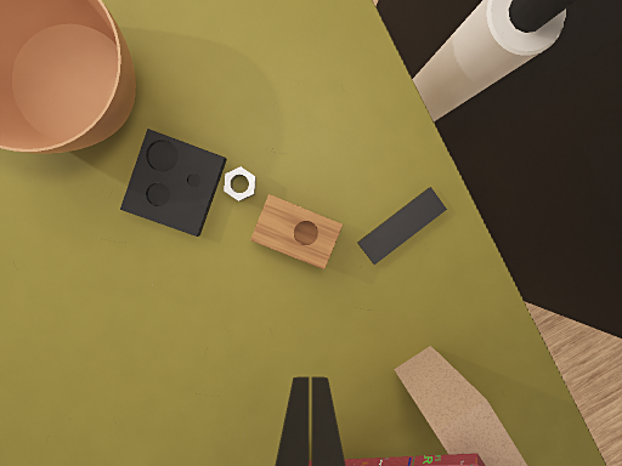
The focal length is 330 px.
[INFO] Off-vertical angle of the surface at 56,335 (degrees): 90
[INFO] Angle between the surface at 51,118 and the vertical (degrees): 90
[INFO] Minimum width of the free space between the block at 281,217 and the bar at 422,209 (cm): 2.7
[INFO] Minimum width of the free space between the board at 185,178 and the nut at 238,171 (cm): 0.7
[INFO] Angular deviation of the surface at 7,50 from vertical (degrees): 24
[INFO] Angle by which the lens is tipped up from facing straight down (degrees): 5
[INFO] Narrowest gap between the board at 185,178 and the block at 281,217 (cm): 5.7
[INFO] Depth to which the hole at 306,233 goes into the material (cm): 1.7
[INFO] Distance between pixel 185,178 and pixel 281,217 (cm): 11.4
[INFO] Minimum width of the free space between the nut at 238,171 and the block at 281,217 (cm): 1.6
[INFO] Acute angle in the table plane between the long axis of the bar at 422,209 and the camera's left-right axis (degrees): 37
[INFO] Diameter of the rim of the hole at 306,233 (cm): 2.6
